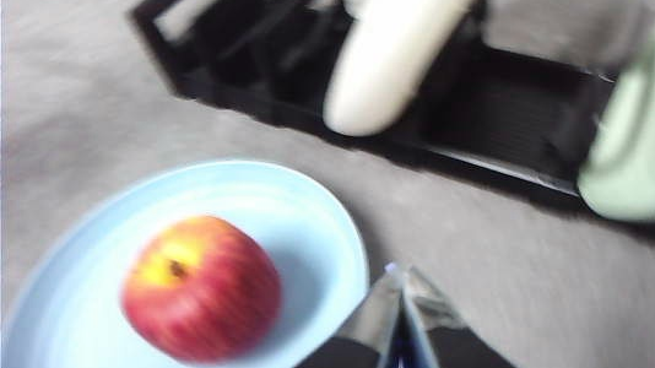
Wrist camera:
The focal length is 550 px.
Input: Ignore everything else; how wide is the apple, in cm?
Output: 7.2
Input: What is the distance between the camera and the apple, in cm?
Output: 25.2
